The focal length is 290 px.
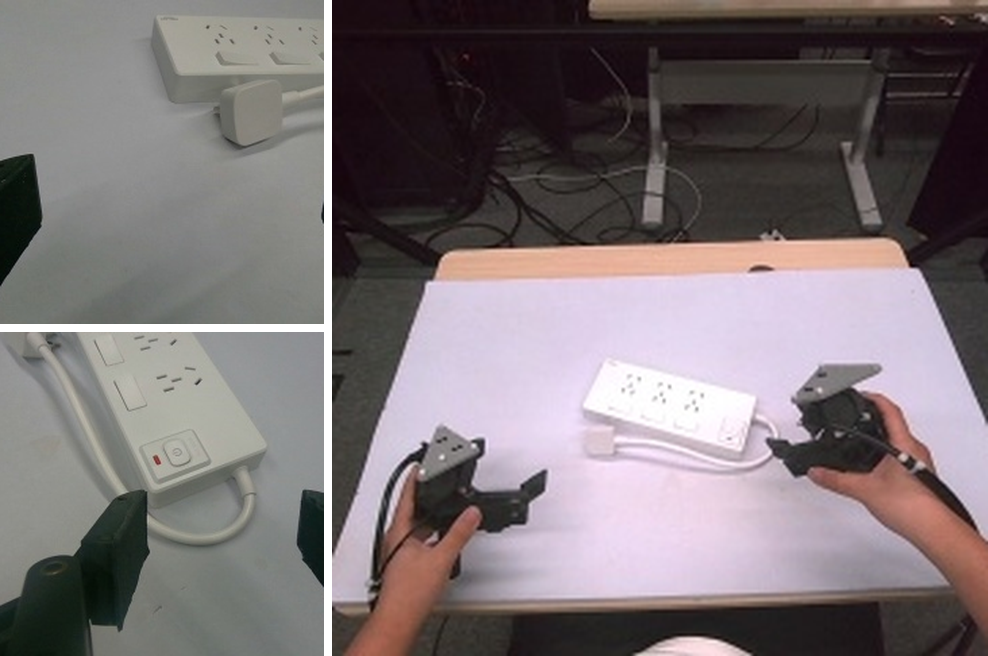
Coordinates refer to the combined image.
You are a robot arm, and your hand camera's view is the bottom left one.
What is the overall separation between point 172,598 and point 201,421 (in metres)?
0.12

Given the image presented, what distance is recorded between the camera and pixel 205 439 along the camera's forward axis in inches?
7.54

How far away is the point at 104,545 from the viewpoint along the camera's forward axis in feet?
0.23

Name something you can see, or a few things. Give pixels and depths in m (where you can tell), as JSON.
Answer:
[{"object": "power button", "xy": [176, 455], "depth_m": 0.183}, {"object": "cable bend", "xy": [208, 537]}]

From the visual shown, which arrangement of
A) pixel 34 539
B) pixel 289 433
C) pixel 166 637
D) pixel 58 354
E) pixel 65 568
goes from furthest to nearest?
pixel 58 354
pixel 289 433
pixel 34 539
pixel 166 637
pixel 65 568

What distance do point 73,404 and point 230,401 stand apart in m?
0.11

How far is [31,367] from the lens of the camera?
24.8cm

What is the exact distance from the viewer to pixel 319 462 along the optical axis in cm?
21.3

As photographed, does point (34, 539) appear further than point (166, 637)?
Yes

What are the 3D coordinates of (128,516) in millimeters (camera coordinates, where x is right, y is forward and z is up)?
(-9, 83, -6)

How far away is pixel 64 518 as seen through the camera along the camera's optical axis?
19.5 centimetres

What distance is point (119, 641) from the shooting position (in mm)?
165

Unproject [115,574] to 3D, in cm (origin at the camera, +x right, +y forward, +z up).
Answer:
(-1.1, 7.2, -1.9)

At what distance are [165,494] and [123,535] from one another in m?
0.11

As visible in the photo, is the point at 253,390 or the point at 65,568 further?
the point at 253,390

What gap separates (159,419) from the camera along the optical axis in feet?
0.65

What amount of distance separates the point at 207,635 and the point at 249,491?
0.299 ft

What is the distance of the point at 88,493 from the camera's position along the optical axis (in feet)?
0.67
